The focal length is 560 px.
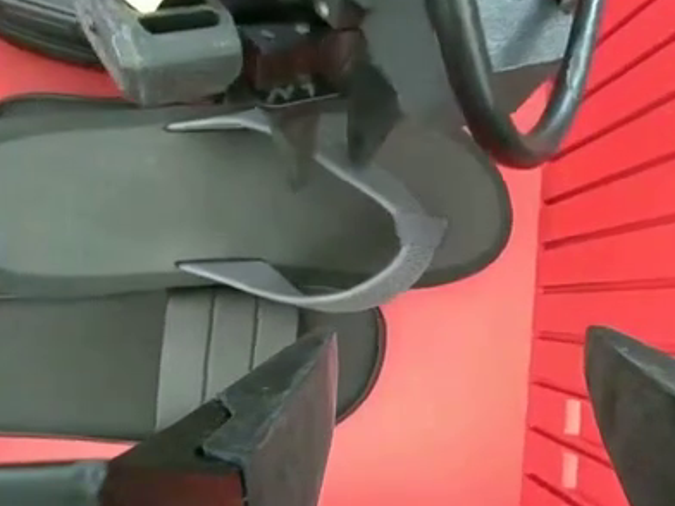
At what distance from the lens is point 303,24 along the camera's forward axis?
18.9 cm

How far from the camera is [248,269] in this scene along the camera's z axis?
0.294 meters

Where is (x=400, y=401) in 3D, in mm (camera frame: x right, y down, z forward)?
(43, 100, 373)

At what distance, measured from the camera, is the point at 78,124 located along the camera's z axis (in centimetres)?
29.1

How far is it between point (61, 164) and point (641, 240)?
0.953 feet

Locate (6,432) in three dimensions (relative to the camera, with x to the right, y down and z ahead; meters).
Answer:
(-0.180, 0.099, 0.332)

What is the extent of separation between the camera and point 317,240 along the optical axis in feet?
1.004

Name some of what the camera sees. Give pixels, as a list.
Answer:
- band slide (114, 370)

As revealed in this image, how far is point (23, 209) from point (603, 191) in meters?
0.303

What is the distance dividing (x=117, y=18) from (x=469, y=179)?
9.21 inches

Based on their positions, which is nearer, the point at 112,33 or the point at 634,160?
the point at 112,33

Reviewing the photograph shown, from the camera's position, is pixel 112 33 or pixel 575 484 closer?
pixel 112 33

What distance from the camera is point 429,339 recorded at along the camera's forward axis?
0.378 m

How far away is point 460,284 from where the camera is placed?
1.260ft

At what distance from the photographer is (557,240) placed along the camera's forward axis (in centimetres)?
36.4

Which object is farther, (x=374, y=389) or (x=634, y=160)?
(x=374, y=389)

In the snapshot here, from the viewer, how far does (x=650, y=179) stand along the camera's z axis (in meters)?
0.268

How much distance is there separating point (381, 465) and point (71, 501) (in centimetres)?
35.5
